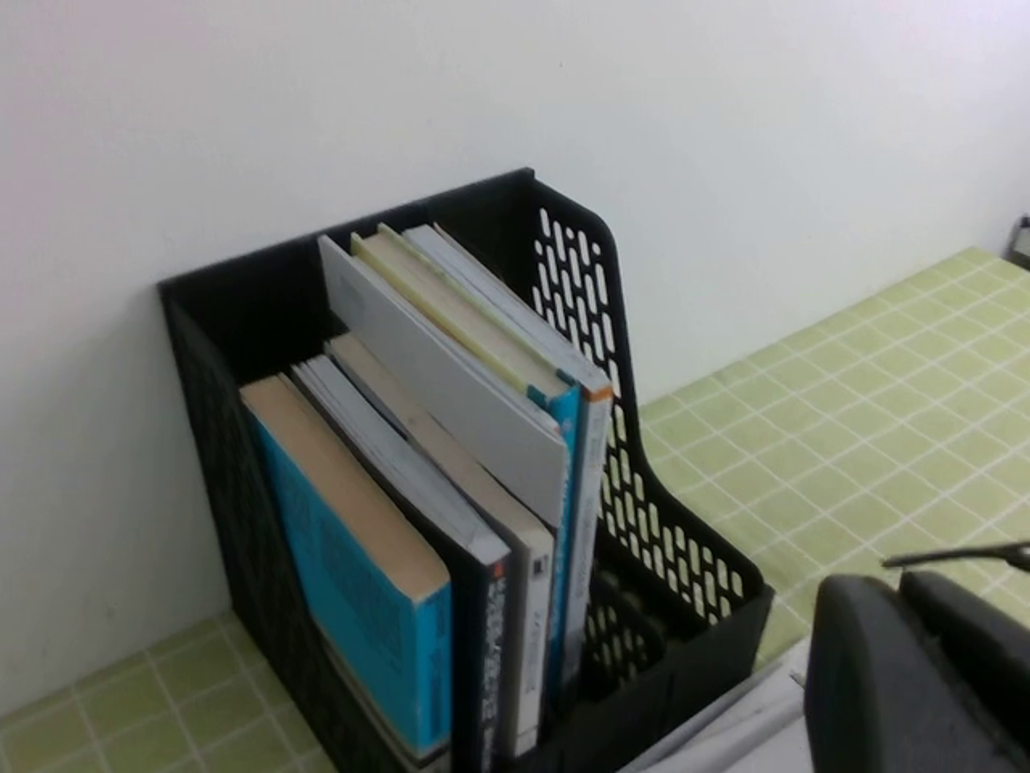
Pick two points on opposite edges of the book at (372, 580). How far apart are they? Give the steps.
Real span: about 19.0 cm
Edge pixels: (258, 381), (450, 715)
Apparent span = sqrt((450 - 258)^2 + (715 - 381)^2) = 385 px
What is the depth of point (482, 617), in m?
0.412
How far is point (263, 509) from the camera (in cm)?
51.1
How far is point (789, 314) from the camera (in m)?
0.938
